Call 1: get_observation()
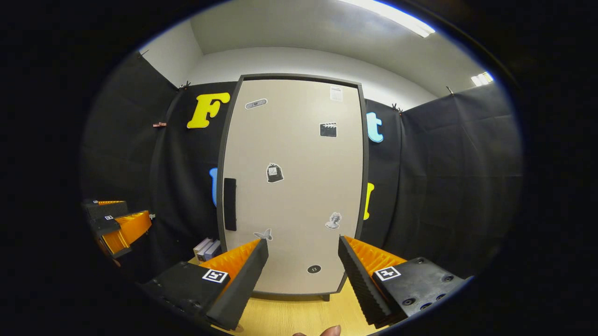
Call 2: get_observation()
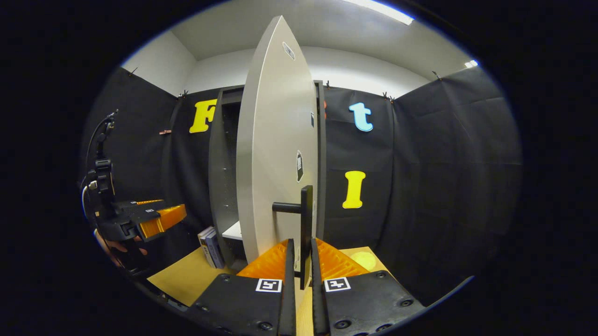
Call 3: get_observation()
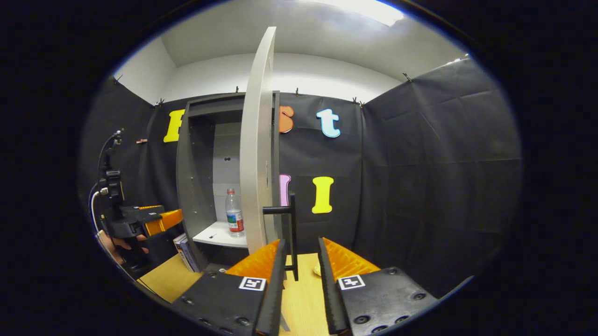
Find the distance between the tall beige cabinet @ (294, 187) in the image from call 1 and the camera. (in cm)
I'd estimate 35.1 cm.

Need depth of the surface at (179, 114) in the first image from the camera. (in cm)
72.3 cm or so.

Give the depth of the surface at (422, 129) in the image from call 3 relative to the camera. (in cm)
Somewhere near 56.9 cm.

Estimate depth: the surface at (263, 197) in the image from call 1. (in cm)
It's 34.7 cm away.

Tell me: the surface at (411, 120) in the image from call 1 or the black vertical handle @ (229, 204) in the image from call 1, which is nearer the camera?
The black vertical handle @ (229, 204) in the image from call 1 is closest.

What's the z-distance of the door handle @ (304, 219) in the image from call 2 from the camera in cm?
12.8 cm from the camera.

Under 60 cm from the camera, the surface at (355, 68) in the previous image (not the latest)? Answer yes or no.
No

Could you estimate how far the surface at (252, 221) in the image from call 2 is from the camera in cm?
Approximately 11.3 cm.

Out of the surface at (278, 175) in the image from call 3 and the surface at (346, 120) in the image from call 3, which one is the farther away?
The surface at (346, 120) in the image from call 3, it's more distant.

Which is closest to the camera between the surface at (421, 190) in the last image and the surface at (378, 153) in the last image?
The nearer one is the surface at (421, 190) in the last image.

